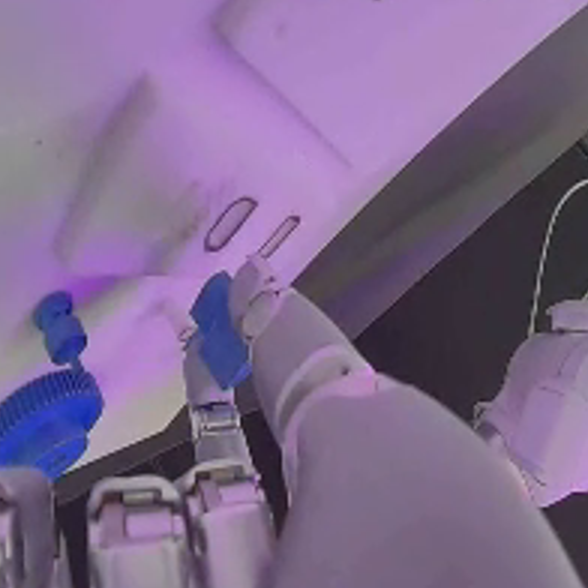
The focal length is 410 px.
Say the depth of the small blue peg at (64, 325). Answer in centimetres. Around 12.1 cm
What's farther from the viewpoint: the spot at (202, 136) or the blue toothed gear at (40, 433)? The blue toothed gear at (40, 433)
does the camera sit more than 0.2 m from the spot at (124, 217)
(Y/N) N
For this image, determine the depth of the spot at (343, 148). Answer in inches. Around 6.6 in
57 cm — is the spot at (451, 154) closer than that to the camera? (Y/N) Y
